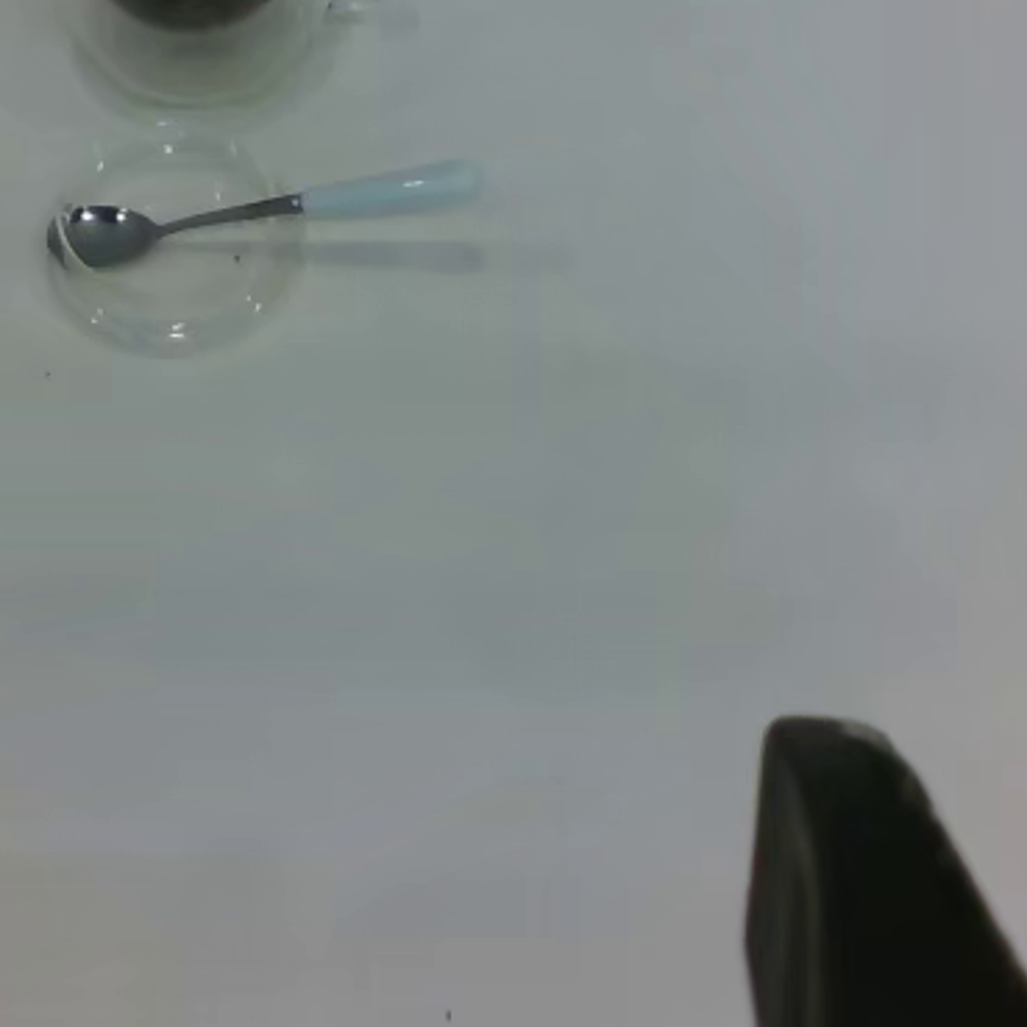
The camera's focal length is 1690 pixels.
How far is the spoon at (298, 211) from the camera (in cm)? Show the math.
Real size ≈ 14.6 cm
Opposite edges: (47, 243), (478, 189)
Apparent size = √((478 − 47)² + (243 − 189)²) = 434 px
Depth = focal length × real size ÷ apparent size = 1690 × 14.6 ÷ 434 = 56.9 cm
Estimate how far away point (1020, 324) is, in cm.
54.2
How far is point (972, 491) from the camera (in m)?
0.512
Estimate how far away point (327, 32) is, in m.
0.612
